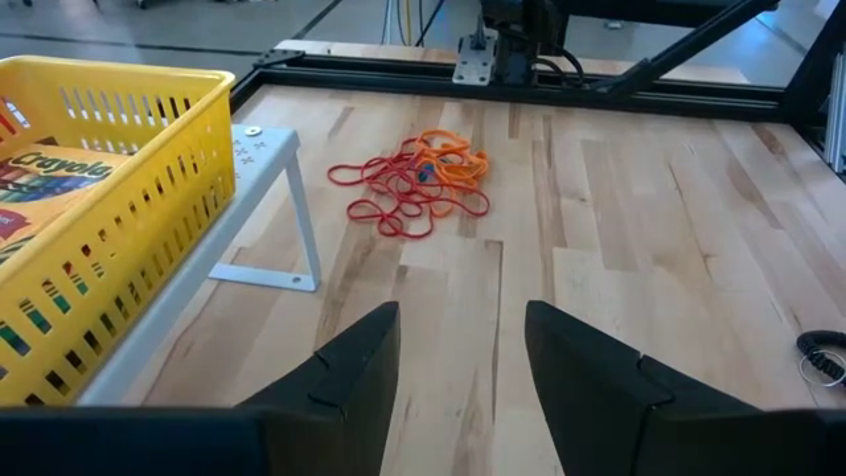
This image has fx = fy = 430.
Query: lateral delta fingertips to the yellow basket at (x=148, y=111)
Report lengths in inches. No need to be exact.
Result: 5 inches to the left.
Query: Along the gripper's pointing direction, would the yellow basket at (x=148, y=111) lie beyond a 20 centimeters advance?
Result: No
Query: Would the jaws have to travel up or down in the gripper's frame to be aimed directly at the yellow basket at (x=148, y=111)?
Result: Up.
